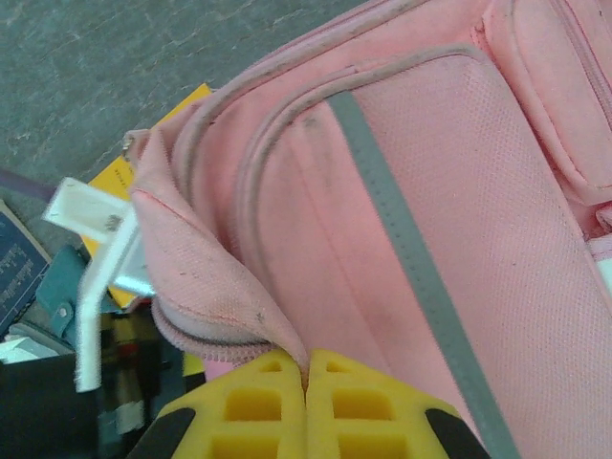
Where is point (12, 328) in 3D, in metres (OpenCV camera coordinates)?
(-0.343, 0.118, 0.428)

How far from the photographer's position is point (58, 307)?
1.305 ft

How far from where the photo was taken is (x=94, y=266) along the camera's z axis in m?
0.138

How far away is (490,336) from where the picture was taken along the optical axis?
0.125 metres

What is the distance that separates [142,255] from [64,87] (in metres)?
0.432

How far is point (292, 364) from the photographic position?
0.081 meters

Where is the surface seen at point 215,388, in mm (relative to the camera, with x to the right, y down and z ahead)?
(-18, 31, 70)

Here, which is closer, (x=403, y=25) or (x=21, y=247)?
(x=403, y=25)

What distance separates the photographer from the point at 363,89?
0.389 feet

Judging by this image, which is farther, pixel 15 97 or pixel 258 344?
pixel 15 97

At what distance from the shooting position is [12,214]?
44.5 cm

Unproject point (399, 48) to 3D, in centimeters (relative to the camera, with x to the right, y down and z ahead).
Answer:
(3.0, -6.0, 12.6)

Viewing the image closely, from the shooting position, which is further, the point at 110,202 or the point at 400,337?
the point at 110,202

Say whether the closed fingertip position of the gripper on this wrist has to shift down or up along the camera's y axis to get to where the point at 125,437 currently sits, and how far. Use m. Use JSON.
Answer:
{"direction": "down", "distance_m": 0.034}

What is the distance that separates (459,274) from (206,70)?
375mm

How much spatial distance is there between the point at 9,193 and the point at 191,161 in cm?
48.3

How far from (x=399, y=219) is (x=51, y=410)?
135mm

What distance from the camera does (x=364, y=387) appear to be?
2.80 inches

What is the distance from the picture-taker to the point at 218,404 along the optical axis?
6.5 centimetres

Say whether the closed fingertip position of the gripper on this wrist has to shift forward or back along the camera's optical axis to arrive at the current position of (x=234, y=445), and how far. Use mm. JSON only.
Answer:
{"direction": "back", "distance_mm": 34}

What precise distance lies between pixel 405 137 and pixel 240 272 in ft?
0.229

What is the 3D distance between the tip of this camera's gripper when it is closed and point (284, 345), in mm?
14

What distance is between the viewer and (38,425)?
0.408 feet

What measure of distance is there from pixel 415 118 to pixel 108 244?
119 mm

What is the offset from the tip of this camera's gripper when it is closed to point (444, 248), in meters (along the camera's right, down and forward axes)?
(0.044, -0.028, 0.031)

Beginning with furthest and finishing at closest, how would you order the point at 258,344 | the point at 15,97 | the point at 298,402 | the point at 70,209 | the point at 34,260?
1. the point at 15,97
2. the point at 34,260
3. the point at 70,209
4. the point at 258,344
5. the point at 298,402

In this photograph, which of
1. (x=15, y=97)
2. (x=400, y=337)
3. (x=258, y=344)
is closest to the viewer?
(x=258, y=344)
